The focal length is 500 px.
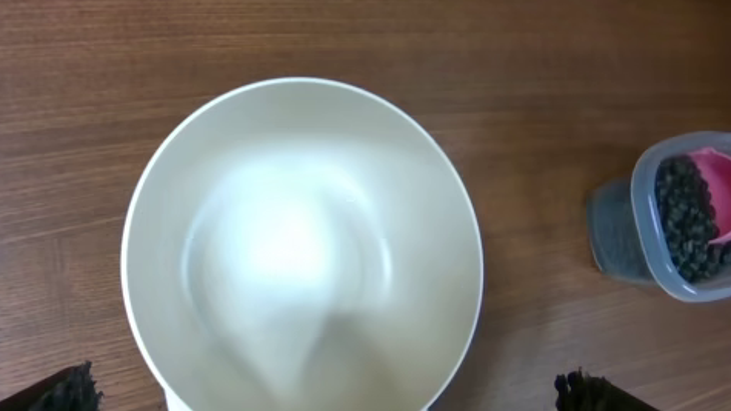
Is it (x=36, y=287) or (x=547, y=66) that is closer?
(x=36, y=287)

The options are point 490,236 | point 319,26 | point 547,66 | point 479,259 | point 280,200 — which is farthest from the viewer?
point 547,66

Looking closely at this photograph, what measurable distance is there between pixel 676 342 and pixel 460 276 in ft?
0.978

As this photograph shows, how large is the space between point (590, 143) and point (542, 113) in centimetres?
5.4

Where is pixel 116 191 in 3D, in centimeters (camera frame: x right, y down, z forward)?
(-14.6, -0.8, 28.5)

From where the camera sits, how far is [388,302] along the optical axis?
0.291 m

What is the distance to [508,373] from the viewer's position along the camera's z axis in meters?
0.368

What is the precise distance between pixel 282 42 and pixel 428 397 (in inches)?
9.70

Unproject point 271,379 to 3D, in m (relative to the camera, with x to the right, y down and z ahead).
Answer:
(-0.049, 0.092, 0.258)

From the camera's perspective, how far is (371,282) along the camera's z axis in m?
0.297

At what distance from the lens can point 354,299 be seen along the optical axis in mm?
292

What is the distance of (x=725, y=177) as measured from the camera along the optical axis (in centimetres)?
40.7

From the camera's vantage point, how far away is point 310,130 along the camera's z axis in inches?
10.39

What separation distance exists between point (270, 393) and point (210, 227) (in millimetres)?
91

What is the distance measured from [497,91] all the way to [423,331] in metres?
0.229

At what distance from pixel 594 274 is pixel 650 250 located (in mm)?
72

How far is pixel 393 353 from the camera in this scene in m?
0.268

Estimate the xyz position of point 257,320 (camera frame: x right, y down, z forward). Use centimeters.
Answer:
(-5.9, 6.3, 27.0)

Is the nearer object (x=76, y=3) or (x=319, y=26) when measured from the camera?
(x=76, y=3)

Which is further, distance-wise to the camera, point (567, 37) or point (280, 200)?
point (567, 37)

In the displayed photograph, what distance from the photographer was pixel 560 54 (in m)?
0.446

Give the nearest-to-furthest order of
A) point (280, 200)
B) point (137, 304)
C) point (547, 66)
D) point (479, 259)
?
point (137, 304) < point (479, 259) < point (280, 200) < point (547, 66)

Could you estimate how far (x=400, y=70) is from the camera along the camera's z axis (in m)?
0.378
